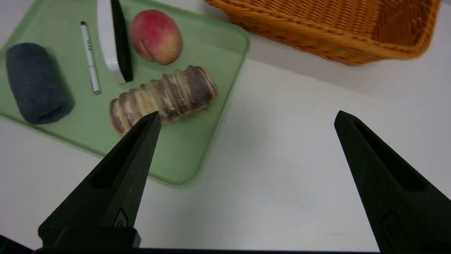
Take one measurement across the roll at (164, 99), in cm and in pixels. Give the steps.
Real size ≈ 14.8 cm
Edge pixels: (110, 118), (214, 82)
Size in pixels = sqrt((214 - 110)^2 + (118 - 82)^2) = 110 px
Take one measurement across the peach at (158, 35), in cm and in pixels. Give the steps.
Real size ≈ 6.8 cm
Edge pixels: (135, 50), (176, 25)
Size in pixels = sqrt((176 - 135)^2 + (50 - 25)^2) = 48 px
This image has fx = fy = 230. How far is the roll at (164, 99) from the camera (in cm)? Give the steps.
Depth = focal length * real size / size in pixels = 230 * 14.8 / 110 = 30.9 cm
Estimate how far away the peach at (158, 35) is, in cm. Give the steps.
Depth = focal length * real size / size in pixels = 230 * 6.8 / 48 = 32.6 cm
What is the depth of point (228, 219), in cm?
30.4
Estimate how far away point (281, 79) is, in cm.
35.4
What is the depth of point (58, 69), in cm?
36.8
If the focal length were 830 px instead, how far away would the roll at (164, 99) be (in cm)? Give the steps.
Depth = focal length * real size / size in pixels = 830 * 14.8 / 110 = 111.7 cm
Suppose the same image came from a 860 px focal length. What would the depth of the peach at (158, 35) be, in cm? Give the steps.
Depth = focal length * real size / size in pixels = 860 * 6.8 / 48 = 121.8 cm
